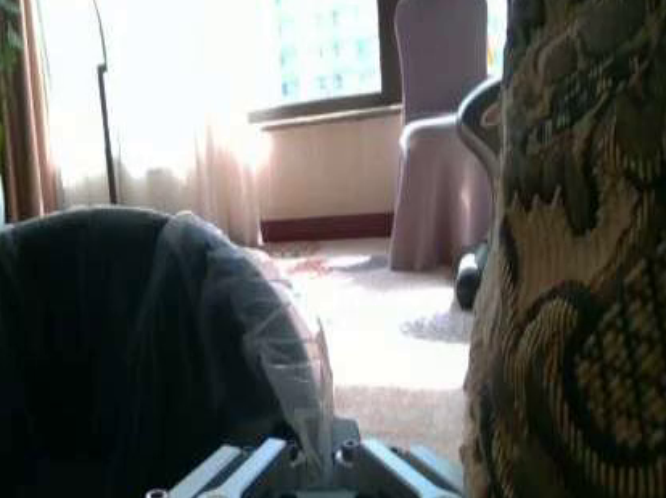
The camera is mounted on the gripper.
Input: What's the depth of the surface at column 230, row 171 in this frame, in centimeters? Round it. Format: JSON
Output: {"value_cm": 274}
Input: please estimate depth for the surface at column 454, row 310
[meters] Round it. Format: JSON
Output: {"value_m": 1.64}
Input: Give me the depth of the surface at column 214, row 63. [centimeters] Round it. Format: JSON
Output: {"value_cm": 266}
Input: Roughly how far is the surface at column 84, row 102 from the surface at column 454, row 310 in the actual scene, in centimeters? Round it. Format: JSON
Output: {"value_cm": 239}
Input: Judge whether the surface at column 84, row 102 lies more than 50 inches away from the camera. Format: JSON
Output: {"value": true}
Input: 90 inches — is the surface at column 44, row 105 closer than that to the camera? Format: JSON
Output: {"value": false}
